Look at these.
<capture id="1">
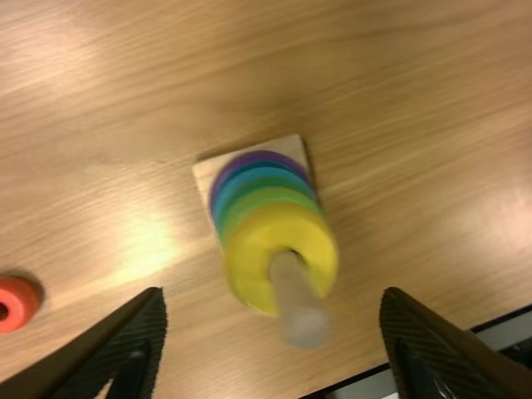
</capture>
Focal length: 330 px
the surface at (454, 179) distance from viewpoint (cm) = 28.8
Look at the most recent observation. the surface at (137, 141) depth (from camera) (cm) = 25.1
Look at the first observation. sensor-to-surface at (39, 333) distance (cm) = 27.3
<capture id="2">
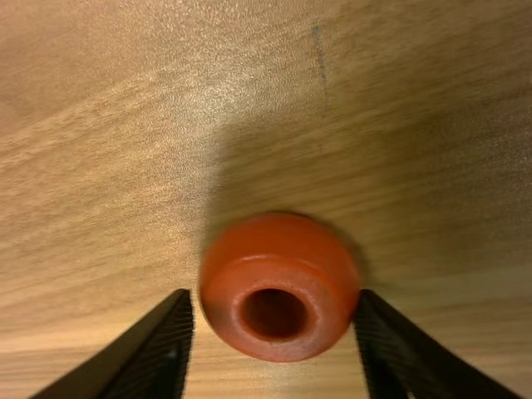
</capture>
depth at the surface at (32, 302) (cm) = 12.2
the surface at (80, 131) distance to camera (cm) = 8.6
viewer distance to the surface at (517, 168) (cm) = 7.6
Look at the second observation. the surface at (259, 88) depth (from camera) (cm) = 7.6
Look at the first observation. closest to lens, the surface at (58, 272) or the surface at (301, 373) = surface at (58, 272)
